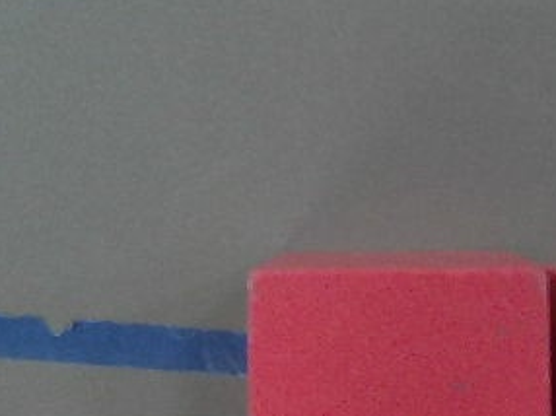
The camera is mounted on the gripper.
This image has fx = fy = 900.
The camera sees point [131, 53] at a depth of 20.0 centimeters.
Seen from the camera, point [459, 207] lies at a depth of 19.4 centimeters.
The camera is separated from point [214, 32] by 19.8 centimeters.
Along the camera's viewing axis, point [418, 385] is 14.7 centimeters out.
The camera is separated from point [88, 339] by 20.1 centimeters.
